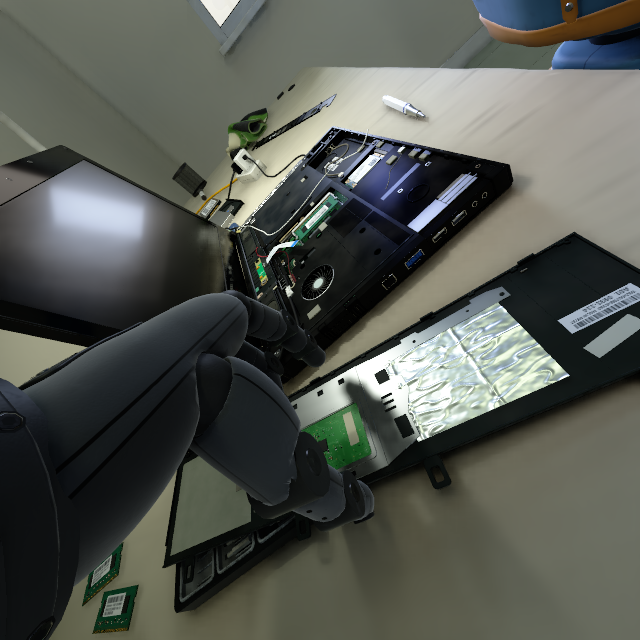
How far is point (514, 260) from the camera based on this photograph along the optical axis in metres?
0.195

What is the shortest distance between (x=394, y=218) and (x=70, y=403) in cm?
27.4

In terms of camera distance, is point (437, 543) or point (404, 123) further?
point (404, 123)

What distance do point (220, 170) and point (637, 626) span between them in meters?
1.292

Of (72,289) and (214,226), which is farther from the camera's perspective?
(214,226)

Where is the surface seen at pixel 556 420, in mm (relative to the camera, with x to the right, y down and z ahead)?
(118, 50, 142)

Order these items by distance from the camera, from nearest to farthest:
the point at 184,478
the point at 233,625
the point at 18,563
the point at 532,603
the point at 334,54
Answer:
1. the point at 18,563
2. the point at 532,603
3. the point at 233,625
4. the point at 184,478
5. the point at 334,54

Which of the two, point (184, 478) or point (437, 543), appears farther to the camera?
point (184, 478)

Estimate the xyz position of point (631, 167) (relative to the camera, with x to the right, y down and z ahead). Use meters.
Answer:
(0.193, -0.094, 0.176)

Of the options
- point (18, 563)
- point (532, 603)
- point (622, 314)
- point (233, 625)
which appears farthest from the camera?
point (233, 625)

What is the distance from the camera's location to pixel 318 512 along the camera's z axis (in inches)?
4.20

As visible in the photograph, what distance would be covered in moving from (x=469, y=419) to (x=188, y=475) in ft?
0.816

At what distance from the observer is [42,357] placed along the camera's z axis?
0.520 meters

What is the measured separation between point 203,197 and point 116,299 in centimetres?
88.3

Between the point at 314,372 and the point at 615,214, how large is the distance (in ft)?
0.761

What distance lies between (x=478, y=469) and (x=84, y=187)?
0.475 metres

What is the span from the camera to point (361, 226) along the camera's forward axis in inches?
11.42

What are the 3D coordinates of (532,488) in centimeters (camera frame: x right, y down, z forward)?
(10.1, 8.0, 13.6)

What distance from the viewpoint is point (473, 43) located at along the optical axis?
1.713 metres

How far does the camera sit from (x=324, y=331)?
0.839ft

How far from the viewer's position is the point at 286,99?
94.4 cm

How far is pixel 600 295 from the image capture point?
5.97 inches

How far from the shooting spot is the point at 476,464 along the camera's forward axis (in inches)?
6.05
